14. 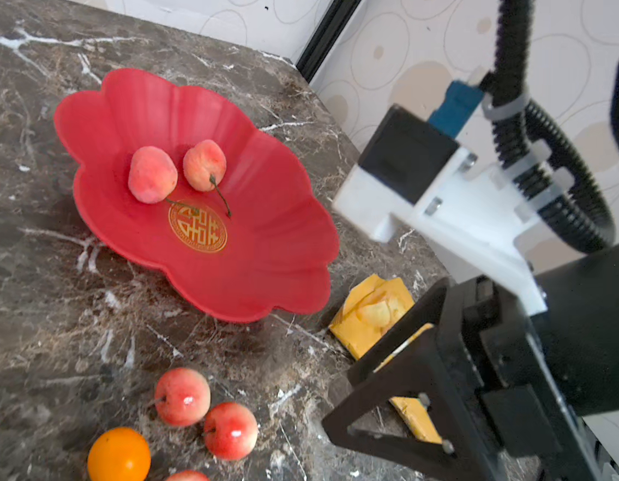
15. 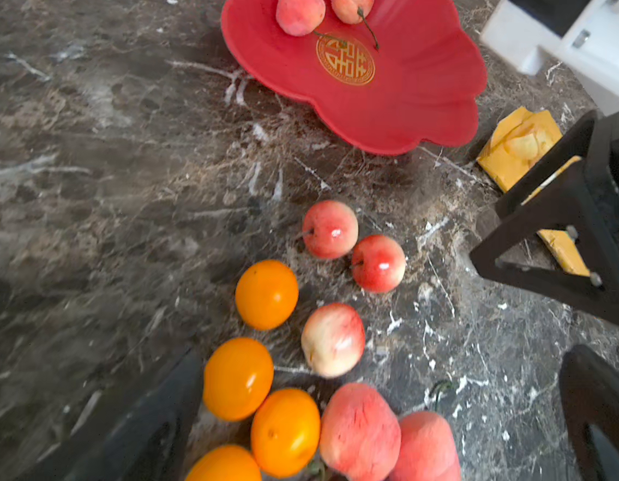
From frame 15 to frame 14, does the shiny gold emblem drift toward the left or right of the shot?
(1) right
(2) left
(2) left
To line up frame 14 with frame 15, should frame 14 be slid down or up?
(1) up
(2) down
(1) up
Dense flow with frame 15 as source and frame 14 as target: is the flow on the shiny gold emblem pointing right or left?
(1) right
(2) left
(2) left
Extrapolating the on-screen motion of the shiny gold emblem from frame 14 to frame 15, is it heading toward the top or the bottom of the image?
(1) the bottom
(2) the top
(2) the top
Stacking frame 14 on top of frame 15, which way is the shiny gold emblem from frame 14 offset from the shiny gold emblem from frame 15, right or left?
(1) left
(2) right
(1) left
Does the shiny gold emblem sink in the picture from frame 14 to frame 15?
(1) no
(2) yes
(1) no
